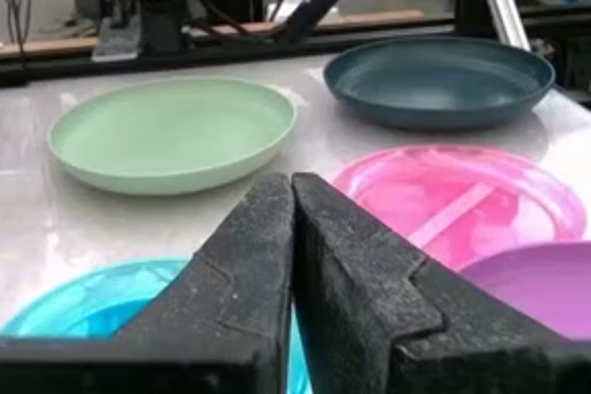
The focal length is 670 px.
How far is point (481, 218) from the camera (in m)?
0.42
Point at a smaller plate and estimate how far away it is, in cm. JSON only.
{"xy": [171, 136], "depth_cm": 57.7}
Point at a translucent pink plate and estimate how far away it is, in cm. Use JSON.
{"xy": [466, 198], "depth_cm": 44.6}
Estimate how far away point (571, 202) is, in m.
0.42
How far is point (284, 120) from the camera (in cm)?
55.9
